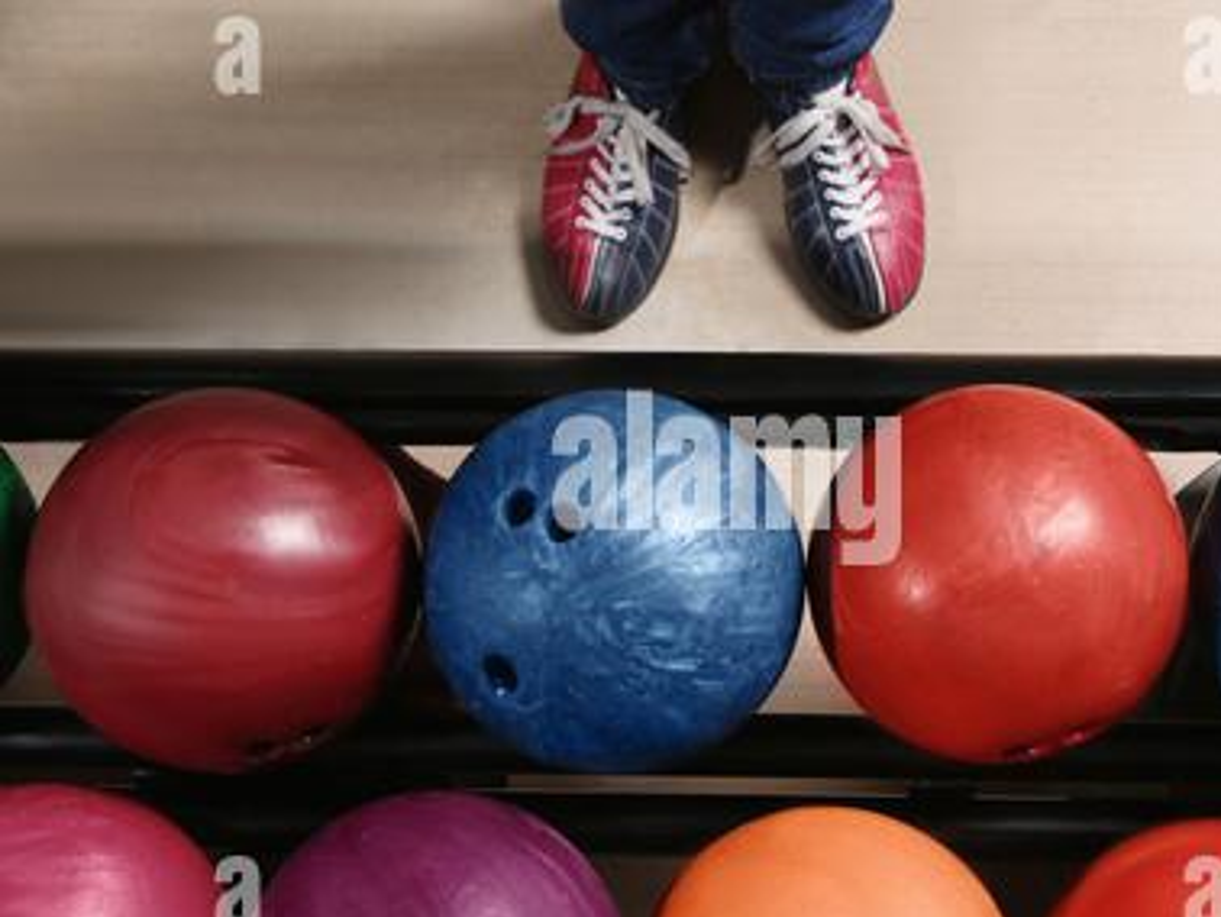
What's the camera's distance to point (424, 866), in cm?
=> Point (424, 866) sits about 123.7 cm away.
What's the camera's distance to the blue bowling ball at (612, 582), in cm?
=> The blue bowling ball at (612, 582) sits about 122.2 cm away.
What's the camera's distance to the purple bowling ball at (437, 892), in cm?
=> The purple bowling ball at (437, 892) sits about 122.4 cm away.
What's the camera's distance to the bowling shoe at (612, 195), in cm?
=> The bowling shoe at (612, 195) sits about 166.0 cm away.
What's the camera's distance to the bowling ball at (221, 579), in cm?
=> The bowling ball at (221, 579) sits about 123.9 cm away.
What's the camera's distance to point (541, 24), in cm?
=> Point (541, 24) sits about 177.1 cm away.
